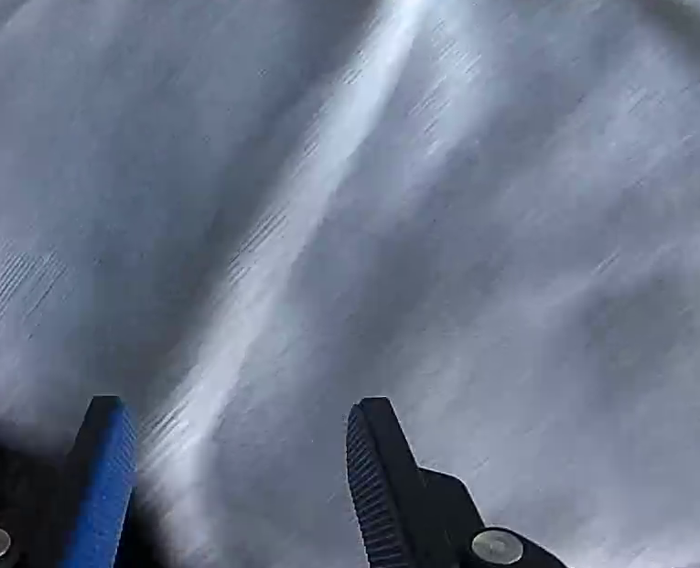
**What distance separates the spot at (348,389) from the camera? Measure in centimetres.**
17.7

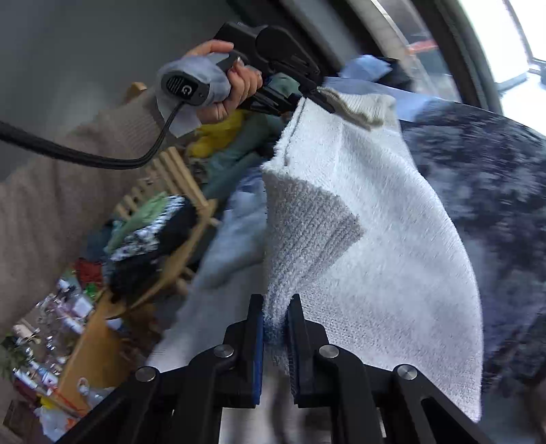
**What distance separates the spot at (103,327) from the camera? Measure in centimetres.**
80.7

